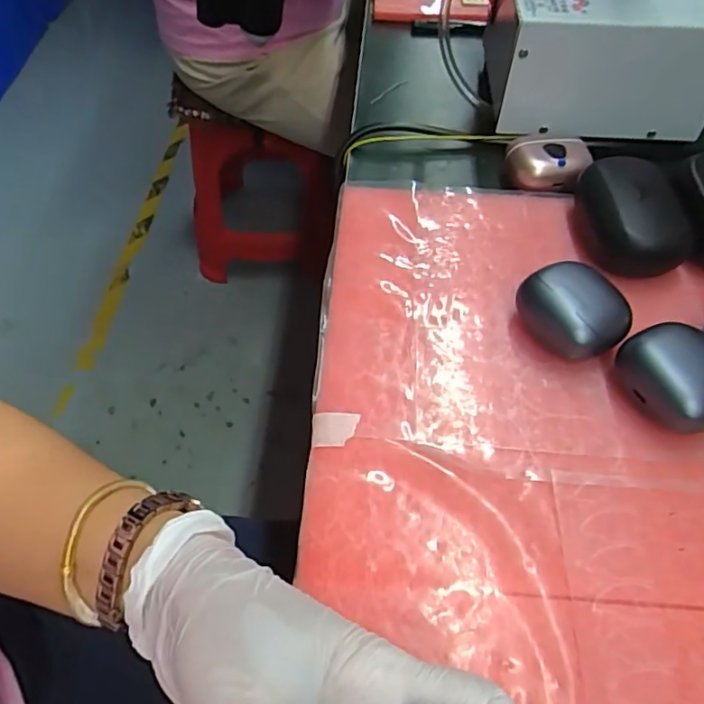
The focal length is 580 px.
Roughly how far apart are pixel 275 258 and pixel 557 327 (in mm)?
999

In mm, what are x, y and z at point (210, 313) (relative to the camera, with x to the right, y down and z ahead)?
(-316, -86, 1290)

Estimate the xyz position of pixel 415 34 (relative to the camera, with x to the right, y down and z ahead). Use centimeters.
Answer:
(6.1, -30.4, 55.3)

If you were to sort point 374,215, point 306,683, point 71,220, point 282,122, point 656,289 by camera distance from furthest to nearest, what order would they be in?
point 71,220 → point 282,122 → point 374,215 → point 656,289 → point 306,683

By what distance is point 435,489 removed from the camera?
0.902ft

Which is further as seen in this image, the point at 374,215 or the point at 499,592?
the point at 374,215

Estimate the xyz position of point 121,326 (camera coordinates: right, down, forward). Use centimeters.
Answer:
(-52.4, -5.8, 131.0)

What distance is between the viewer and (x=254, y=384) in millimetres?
1160

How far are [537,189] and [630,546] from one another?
0.25m

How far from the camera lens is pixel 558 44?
382mm

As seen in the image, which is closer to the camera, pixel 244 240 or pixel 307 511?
pixel 307 511

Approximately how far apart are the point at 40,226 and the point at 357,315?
160.4cm

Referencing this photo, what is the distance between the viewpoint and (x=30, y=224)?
1.64 meters

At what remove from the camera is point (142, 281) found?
136.1 cm

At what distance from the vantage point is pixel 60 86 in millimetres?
1792

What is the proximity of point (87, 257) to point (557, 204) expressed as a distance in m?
1.49

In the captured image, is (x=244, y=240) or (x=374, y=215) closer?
(x=374, y=215)

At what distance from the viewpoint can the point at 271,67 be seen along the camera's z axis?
34.50 inches

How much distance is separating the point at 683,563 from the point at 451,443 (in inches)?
4.46

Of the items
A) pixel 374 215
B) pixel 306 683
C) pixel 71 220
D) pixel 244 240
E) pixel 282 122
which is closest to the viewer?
pixel 306 683

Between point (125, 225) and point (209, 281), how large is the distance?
417 mm

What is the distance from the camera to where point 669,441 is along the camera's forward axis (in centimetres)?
29.0

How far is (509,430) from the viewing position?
0.29 metres
